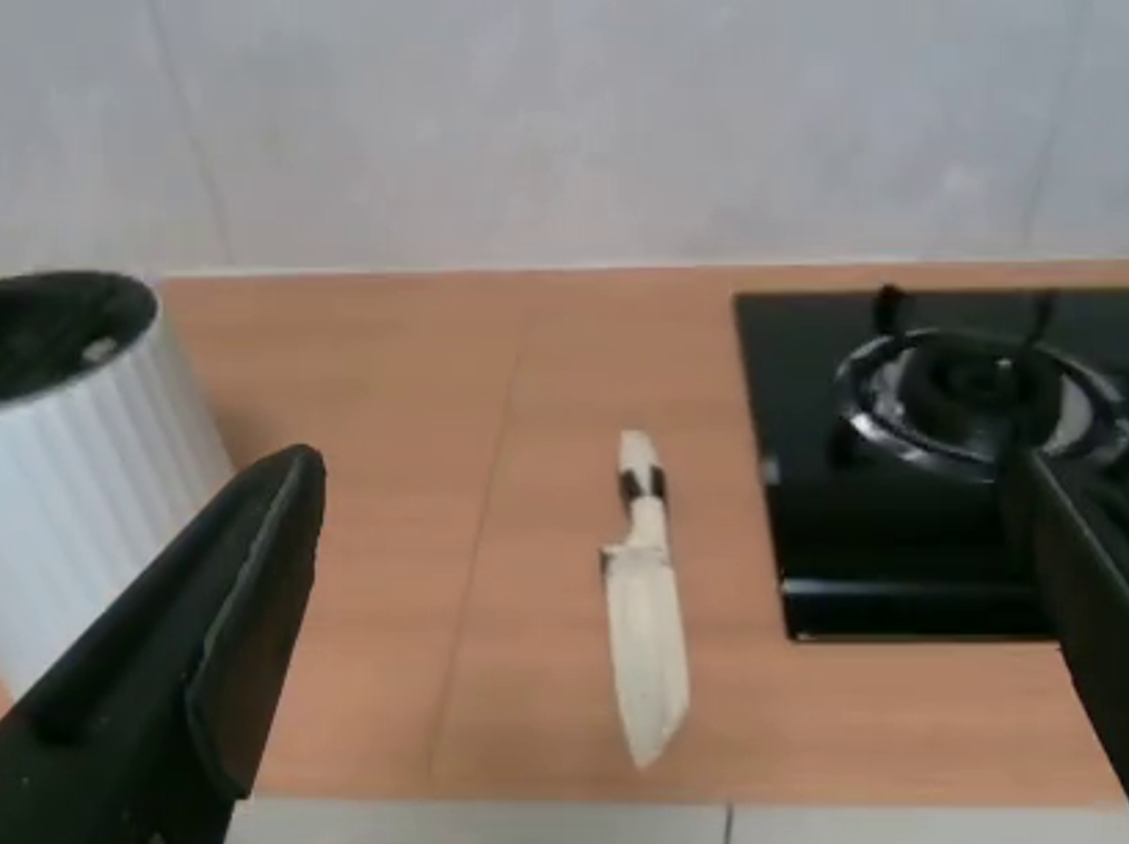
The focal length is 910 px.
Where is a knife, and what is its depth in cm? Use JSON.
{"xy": [644, 635], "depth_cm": 51.2}
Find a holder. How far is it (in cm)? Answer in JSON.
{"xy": [42, 456], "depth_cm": 38.6}
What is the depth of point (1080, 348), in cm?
73.7
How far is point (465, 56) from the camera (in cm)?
77.4
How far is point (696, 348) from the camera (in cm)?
76.6
